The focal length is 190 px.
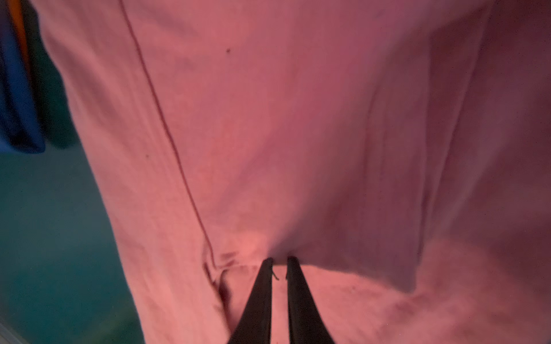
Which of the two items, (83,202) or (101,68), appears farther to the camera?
(83,202)

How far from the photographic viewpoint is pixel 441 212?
6.8cm

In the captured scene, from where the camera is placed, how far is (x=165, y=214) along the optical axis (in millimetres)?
110

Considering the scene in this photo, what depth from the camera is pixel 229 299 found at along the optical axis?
0.117 meters

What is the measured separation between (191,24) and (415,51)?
8.0 cm

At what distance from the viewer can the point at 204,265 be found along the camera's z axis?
0.375ft

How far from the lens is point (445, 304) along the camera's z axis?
7.5 cm

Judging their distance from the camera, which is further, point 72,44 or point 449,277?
point 72,44

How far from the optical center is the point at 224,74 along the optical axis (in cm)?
7.9

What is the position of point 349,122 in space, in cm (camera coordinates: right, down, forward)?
(2.7, -1.4, 7.0)

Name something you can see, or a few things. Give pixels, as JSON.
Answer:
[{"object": "orange shirt", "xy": [19, 39]}]

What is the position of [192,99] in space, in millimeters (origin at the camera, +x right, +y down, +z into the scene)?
(-37, -27, 86)

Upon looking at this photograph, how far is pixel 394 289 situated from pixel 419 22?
91mm

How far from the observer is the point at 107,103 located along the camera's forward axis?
98mm

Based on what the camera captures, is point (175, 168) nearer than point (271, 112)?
No

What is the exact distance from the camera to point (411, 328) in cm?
8.3

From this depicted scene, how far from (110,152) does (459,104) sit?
0.154m
